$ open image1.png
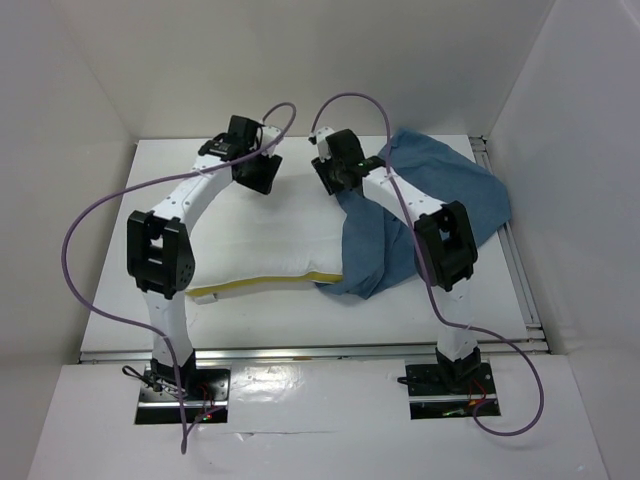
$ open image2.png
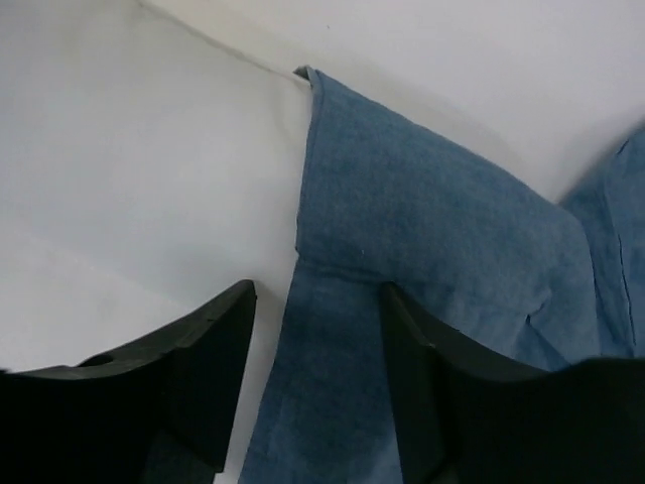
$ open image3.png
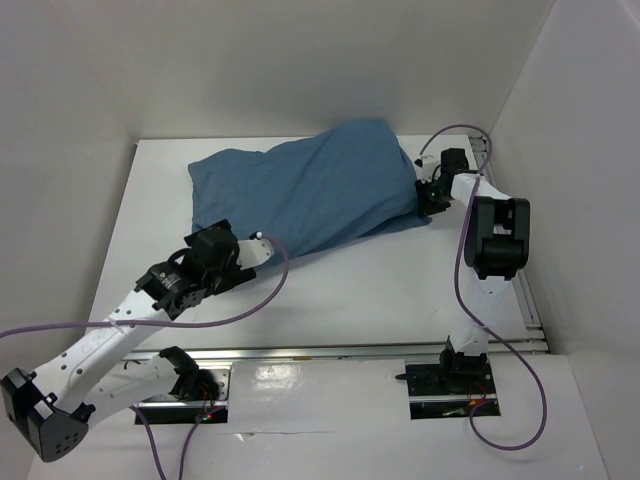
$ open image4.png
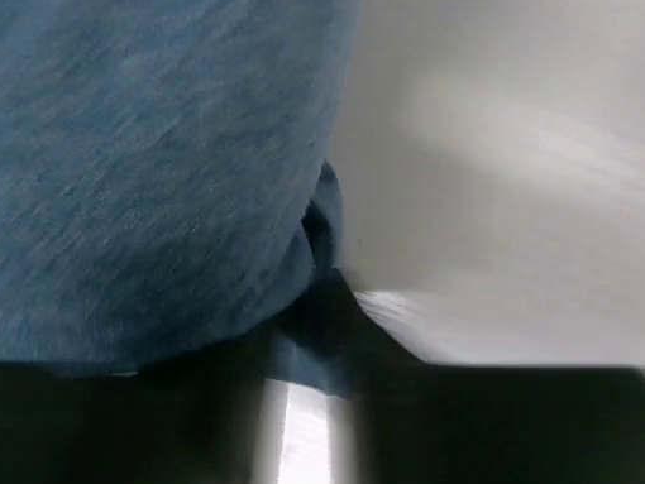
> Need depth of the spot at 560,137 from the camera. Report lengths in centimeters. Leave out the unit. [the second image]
26.1
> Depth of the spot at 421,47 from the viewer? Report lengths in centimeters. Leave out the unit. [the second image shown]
23.7
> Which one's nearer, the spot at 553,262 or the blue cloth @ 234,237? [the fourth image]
blue cloth @ 234,237
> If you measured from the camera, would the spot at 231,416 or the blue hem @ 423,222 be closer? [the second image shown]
spot at 231,416
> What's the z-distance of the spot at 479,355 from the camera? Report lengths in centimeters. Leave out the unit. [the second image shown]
8.1
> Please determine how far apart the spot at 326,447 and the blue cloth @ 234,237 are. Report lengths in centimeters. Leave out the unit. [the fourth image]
13.1
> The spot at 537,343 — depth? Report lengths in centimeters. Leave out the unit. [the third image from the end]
23.5
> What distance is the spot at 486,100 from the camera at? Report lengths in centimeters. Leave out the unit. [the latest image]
12.6
